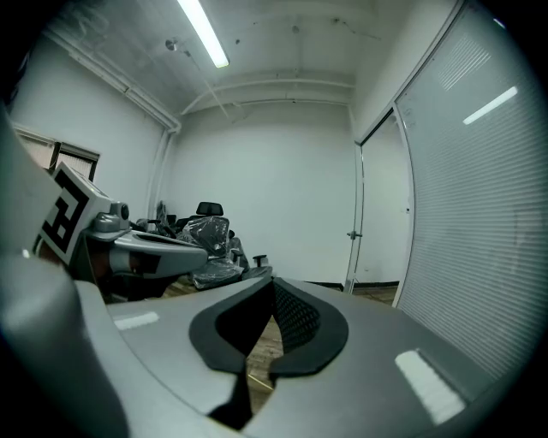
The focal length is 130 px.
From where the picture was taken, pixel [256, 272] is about 5.4 ft away.
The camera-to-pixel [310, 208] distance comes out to 6.1 ft.
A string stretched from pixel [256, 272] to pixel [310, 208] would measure 3.9 ft.
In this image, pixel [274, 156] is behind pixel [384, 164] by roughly 1.9 ft.
